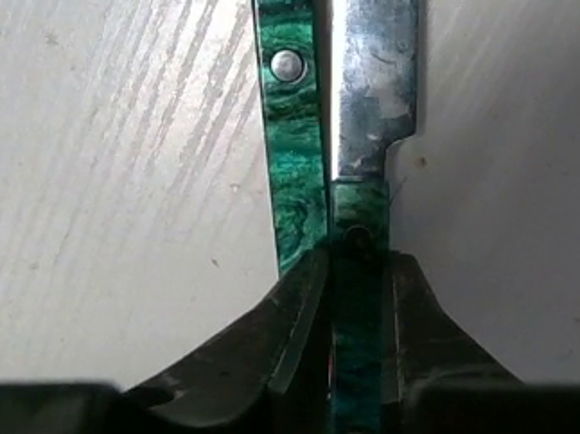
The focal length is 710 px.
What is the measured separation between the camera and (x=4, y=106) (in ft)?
0.534

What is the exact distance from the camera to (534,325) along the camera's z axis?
0.516ft

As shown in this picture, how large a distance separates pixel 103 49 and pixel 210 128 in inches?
1.10

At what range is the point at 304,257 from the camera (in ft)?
0.467

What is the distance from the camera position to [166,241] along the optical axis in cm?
16.6

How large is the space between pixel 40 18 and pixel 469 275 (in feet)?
0.355

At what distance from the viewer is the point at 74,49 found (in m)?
0.156

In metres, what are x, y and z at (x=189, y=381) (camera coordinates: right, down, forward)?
(-0.011, 0.019, 0.083)

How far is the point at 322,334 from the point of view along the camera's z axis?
4.66 inches

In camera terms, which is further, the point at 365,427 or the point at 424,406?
the point at 365,427

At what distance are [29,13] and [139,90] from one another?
0.028 meters

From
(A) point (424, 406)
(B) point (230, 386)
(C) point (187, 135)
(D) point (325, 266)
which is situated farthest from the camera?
(C) point (187, 135)

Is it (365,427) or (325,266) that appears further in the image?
(365,427)

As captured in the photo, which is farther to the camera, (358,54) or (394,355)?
(358,54)

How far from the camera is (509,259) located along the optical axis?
0.153 meters

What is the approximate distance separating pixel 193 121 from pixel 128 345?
0.058m

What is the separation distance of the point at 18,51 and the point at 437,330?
112 millimetres

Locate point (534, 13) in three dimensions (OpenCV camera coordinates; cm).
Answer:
(4.9, -4.1, 13.6)

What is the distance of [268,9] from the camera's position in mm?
140

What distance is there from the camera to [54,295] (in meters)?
0.175

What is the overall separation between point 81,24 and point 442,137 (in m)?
0.080

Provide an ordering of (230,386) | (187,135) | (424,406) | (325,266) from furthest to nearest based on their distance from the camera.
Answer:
(187,135) > (325,266) > (230,386) > (424,406)

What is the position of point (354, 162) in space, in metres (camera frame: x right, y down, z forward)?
(0.014, -0.011, 0.146)
